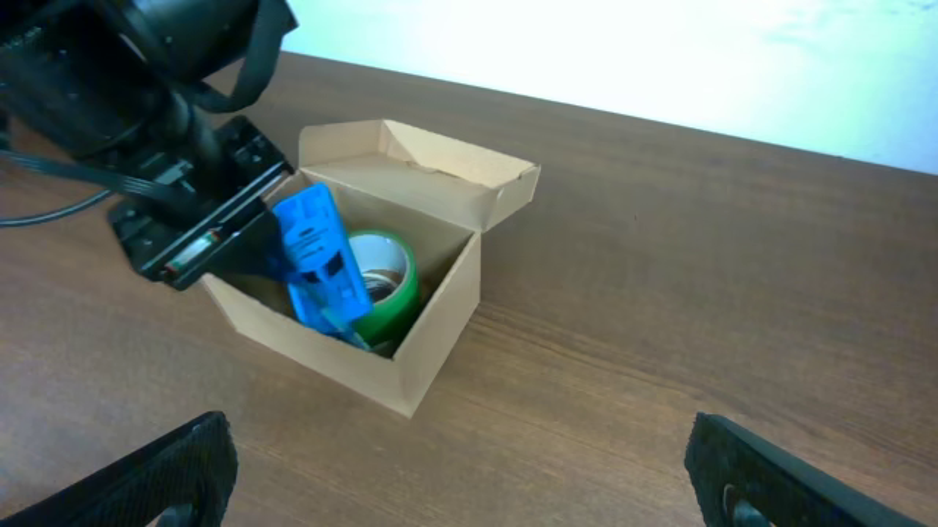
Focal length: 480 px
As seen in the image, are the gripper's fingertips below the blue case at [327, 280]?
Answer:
Yes.
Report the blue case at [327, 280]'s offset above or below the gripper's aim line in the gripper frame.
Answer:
It's 9.6 centimeters down in the gripper's frame.
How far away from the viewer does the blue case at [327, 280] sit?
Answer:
Its depth is about 37.2 centimeters.
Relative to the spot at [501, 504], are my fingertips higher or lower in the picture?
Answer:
The fingertips are higher in the picture.
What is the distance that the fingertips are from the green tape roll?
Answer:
Something like 34.8 centimeters.
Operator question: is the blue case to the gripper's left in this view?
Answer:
yes
